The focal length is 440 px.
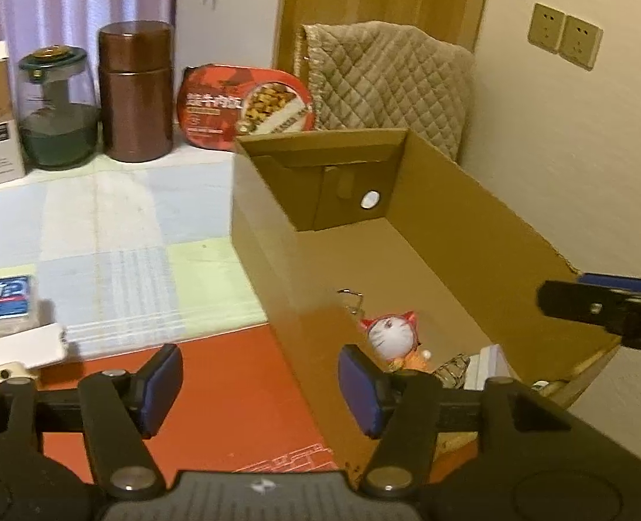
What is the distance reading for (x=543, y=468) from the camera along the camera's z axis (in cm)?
6.1

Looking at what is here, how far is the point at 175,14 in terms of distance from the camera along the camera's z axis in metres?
1.22

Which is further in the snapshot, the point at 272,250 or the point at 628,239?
the point at 628,239

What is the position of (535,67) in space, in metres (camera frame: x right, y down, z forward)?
(0.464, -0.393, 0.778)

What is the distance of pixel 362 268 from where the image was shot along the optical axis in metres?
0.48

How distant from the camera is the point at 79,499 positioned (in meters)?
0.05

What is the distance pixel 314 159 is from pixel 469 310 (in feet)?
0.76

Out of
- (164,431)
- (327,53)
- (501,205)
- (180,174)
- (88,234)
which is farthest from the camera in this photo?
(327,53)

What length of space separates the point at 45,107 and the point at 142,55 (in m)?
0.15

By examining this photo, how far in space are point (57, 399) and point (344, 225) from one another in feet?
1.53

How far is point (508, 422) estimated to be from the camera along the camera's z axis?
77mm

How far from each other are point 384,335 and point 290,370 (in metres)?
0.09

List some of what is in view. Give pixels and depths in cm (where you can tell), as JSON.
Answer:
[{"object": "open cardboard box", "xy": [496, 226], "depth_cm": 40.2}, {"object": "red meal tub", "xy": [244, 106], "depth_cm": 60.9}, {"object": "brown canister", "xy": [136, 91], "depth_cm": 52.1}, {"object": "Doraemon toy", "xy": [391, 337], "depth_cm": 35.6}, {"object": "green glass jar", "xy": [57, 115]}, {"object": "red mat", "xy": [215, 401], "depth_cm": 33.0}]

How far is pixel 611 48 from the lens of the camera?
614 mm

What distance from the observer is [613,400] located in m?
0.75

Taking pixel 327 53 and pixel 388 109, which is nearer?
pixel 327 53

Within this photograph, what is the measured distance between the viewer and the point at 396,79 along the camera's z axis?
0.78 m

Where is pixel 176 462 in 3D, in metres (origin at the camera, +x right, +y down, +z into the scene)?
(-0.101, 0.148, 0.283)
